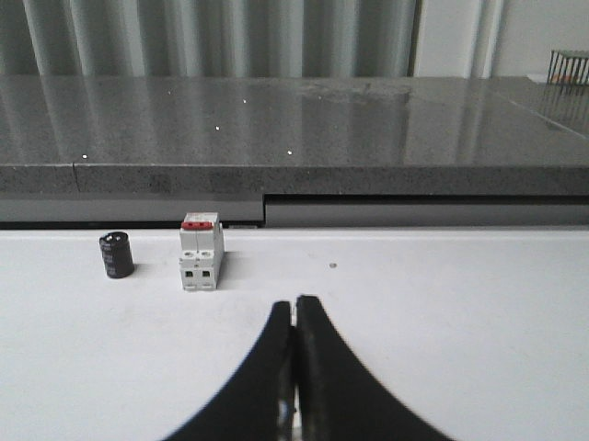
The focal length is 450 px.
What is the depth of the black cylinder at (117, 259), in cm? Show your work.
True span ≈ 5.2 cm
Edges: (112, 232), (121, 278)
Span in pixels = √((121 − 112)² + (278 − 232)²) = 47 px
Depth = focal length × true span ÷ span in pixels = 450 × 5.2 ÷ 47 = 49.8 cm
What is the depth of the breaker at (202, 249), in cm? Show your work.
True span ≈ 8.2 cm
Edges: (202, 213), (202, 289)
Span in pixels = 289 − 213 = 76 px
Depth = focal length × true span ÷ span in pixels = 450 × 8.2 ÷ 76 = 48.6 cm
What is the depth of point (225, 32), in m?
1.058
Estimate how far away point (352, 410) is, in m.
0.067
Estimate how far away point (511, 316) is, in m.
0.453
